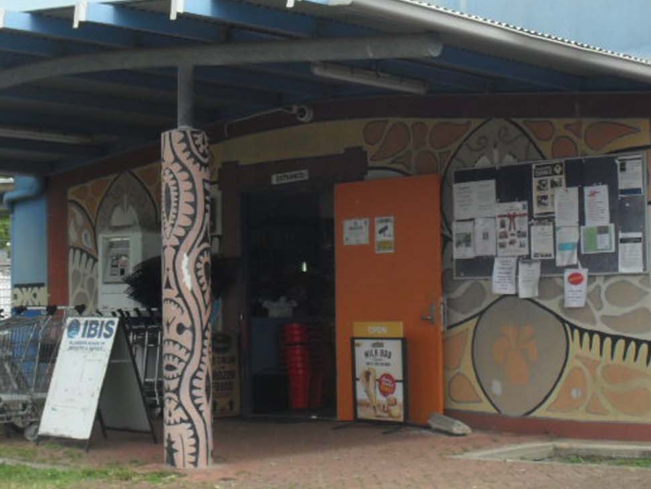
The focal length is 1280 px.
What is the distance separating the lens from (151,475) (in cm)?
944

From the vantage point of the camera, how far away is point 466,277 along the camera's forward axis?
12059 mm

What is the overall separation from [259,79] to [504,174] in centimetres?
241

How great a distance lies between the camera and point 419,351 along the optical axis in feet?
39.7

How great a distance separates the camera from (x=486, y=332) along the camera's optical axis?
468 inches

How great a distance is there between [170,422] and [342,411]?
3238 mm

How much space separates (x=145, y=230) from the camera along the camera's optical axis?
597 inches

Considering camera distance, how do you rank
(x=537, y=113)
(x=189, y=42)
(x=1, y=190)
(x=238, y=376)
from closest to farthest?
(x=189, y=42), (x=537, y=113), (x=238, y=376), (x=1, y=190)

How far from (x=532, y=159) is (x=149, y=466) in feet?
14.5

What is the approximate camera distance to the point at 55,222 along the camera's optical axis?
16.9 m

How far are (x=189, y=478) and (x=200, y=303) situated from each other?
1359 millimetres

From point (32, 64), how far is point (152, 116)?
2.68 m

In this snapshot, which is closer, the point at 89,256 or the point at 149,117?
the point at 149,117

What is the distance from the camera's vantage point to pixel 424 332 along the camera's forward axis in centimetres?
1207

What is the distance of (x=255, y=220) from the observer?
14.2 meters

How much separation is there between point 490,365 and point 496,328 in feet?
1.12

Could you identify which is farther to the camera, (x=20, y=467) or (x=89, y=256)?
(x=89, y=256)

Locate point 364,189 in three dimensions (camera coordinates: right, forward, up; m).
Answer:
(0.39, 12.59, 0.54)

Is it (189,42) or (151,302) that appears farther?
(151,302)

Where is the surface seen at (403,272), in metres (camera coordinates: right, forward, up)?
(0.75, 12.26, -0.26)

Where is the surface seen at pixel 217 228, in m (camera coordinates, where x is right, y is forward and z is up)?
(-1.18, 14.04, 0.18)

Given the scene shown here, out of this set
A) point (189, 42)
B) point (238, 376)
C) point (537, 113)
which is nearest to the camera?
point (189, 42)

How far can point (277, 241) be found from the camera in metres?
14.6
